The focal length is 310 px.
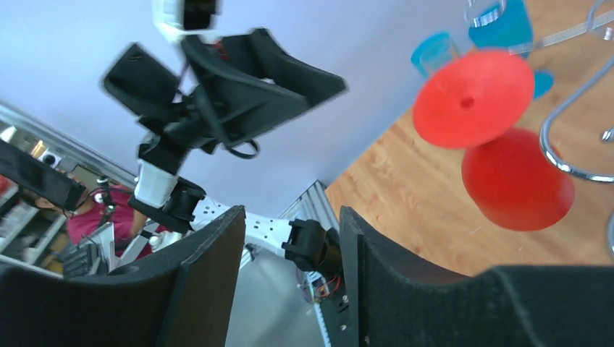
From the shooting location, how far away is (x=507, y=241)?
0.454m

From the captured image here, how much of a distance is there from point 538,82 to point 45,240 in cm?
470.9

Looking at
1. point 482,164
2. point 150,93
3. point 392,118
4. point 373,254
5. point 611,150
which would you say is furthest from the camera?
point 392,118

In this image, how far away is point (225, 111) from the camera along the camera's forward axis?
10.47 inches

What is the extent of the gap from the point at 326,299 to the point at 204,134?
1.487 ft

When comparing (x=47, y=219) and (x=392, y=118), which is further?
(x=47, y=219)

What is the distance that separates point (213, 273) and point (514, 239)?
49.1 cm

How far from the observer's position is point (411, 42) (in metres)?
0.778

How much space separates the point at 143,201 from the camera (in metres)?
0.560

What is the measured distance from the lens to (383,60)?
30.95 inches

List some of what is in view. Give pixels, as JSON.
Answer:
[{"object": "red wine glass", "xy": [518, 181]}]

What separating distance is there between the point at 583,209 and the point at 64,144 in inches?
38.44

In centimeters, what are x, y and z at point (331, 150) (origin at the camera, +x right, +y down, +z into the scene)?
(7.9, -6.0, 88.6)

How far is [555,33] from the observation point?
0.599 metres

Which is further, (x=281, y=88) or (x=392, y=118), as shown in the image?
(x=392, y=118)

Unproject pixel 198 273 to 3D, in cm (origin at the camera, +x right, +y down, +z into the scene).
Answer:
(-2.8, 2.7, 8.3)

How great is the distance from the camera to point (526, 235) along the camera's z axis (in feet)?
1.449

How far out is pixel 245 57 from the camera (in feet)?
1.013
